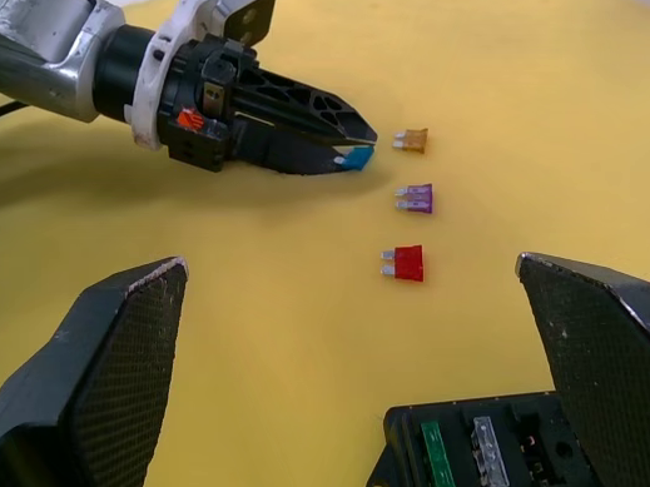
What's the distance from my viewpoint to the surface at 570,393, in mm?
87 millimetres.

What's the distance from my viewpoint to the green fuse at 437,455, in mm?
162 millimetres.

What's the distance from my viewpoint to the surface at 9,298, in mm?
232 millimetres.

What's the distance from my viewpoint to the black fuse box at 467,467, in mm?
161 millimetres.

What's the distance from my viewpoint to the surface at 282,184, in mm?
279 millimetres.

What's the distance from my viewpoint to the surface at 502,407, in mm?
172 millimetres.

